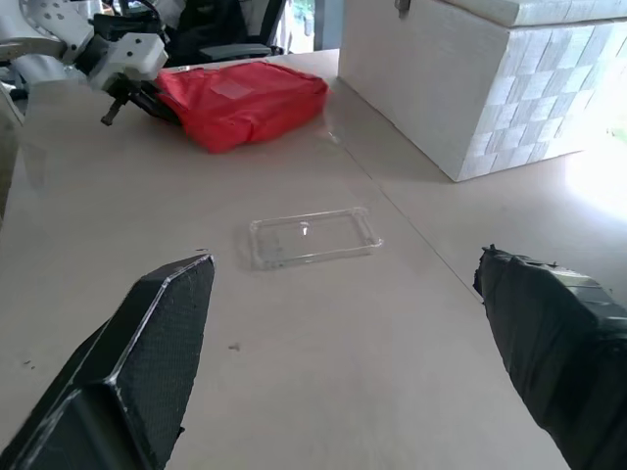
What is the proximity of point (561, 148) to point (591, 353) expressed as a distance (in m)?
0.529

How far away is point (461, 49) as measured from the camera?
398mm

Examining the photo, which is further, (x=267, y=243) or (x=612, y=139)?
(x=612, y=139)

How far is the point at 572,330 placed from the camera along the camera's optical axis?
6.6 centimetres

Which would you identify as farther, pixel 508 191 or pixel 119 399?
pixel 508 191

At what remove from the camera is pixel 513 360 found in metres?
0.083

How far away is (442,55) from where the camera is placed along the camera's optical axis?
426 millimetres

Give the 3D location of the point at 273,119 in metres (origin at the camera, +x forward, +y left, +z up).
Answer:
(0.492, 0.044, 0.146)

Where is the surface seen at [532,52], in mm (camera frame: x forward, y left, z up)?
(379, -223, 181)

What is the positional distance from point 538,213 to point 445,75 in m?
0.182

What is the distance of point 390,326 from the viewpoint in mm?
301

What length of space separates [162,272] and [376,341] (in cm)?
23.8

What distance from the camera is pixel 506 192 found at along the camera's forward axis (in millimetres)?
435

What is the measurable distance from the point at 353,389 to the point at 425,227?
18.7 cm

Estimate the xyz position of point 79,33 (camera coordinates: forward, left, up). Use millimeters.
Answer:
(420, 251, 222)

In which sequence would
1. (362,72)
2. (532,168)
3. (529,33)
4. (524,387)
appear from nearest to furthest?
(524,387) → (529,33) → (532,168) → (362,72)

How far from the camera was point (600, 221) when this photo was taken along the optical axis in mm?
402

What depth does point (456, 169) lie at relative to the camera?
17.50 inches

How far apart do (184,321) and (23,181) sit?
45.9 cm

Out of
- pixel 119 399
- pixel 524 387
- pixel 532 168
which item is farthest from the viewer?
pixel 532 168

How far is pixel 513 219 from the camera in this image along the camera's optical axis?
39.9 cm
